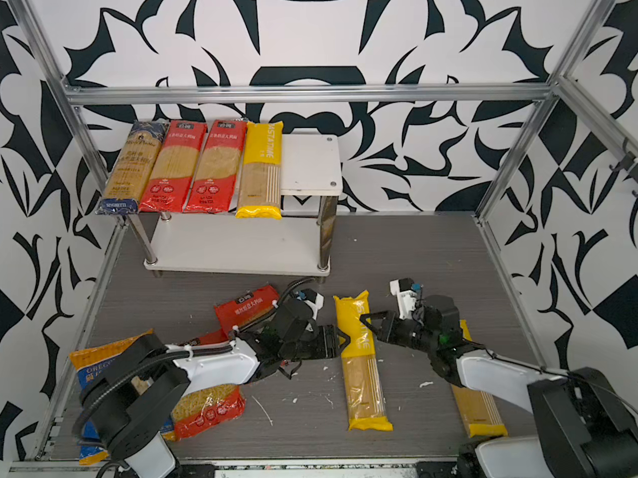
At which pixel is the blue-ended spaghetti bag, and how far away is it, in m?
(130, 172), 0.801 m
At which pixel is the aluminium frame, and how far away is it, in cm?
(81, 94), 94.6 cm
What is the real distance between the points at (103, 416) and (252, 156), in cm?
58.5
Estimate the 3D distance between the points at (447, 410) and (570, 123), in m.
0.73
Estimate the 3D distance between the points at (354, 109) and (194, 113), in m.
0.43
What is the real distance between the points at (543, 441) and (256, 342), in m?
0.43
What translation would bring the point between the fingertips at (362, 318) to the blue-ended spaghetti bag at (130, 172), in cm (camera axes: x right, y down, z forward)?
-50.5, -32.3, -9.7
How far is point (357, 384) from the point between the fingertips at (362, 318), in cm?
14.7
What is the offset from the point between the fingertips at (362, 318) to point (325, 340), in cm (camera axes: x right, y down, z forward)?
-9.9, 2.1, -13.2
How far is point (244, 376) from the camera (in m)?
0.63
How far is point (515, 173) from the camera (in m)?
1.13
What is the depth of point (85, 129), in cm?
103.1
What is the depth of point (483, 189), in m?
1.22
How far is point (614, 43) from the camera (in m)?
0.80
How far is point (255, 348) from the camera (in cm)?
65.4
